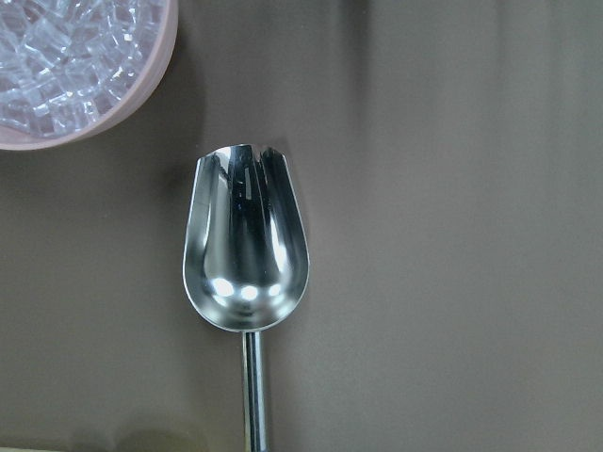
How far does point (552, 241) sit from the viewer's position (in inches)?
14.30

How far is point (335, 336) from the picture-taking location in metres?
0.38

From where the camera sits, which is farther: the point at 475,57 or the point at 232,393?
the point at 232,393

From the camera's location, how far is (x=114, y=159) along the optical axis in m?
0.37

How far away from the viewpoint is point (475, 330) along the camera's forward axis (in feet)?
1.22

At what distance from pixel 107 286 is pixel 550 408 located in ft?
1.31

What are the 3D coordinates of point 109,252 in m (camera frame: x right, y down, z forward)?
(-0.166, 0.024, 0.375)

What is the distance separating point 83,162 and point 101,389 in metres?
0.20

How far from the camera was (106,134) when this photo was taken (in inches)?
14.37

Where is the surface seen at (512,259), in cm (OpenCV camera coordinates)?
(17.6, 2.9, 36.6)

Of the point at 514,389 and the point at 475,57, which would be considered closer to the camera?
the point at 475,57

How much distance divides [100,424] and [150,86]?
0.984 feet

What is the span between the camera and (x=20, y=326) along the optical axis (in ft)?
1.26

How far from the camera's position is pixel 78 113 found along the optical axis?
0.29 meters

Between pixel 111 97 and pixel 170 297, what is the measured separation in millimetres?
171

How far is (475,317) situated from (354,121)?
19.5 cm

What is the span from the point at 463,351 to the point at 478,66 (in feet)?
0.78

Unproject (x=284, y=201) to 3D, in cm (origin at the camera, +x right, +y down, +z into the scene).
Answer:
(-1.5, -1.8, 34.4)

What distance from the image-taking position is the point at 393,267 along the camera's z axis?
1.212 ft

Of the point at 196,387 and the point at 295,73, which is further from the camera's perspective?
the point at 196,387

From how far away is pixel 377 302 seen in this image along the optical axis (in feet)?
1.22
